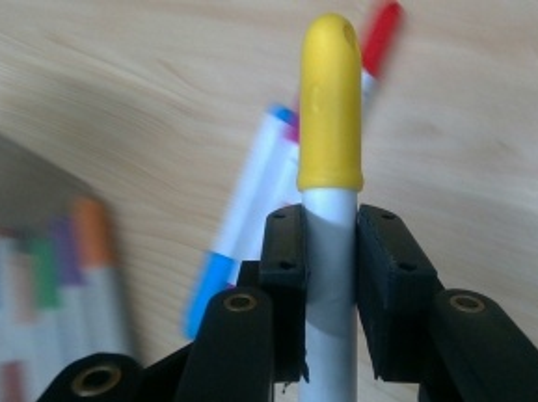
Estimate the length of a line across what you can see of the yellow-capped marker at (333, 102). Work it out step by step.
Physical size ≈ 1.5 cm
Edge pixels: (300, 102), (360, 102)
Size in the image = 360 - 300 = 60 px
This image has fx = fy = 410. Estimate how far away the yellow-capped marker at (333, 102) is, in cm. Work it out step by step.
Depth = focal length · physical size / size in the image = 410 · 1.5 / 60 = 10.2 cm
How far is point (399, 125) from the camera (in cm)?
21.7
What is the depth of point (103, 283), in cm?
23.0
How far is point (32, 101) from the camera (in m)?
0.31
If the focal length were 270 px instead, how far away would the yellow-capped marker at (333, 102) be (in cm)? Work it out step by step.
Depth = focal length · physical size / size in the image = 270 · 1.5 / 60 = 6.8 cm
